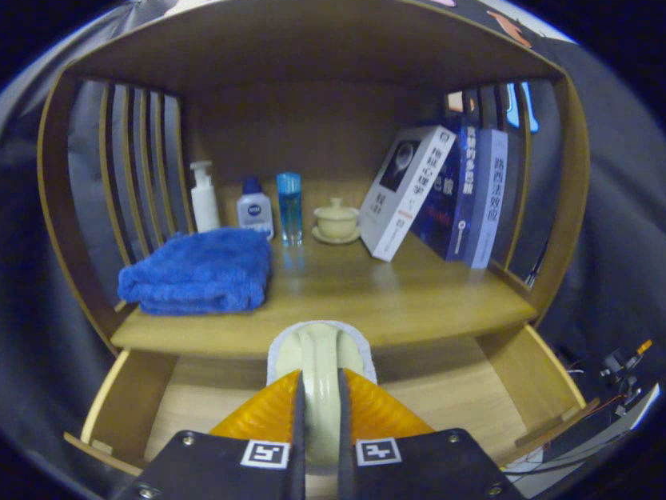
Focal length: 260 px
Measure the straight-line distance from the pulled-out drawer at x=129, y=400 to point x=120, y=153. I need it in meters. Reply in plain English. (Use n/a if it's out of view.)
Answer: roughly 0.351 m
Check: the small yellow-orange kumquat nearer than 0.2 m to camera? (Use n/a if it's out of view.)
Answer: n/a
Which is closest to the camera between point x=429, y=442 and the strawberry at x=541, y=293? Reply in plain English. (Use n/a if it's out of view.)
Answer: n/a
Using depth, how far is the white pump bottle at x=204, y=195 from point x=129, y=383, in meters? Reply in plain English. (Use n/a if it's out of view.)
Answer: I get 0.356 m.
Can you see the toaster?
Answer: no
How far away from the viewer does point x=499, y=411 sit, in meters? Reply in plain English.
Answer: Somewhere near 0.227 m.
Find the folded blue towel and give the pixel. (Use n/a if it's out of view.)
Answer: x=198, y=275
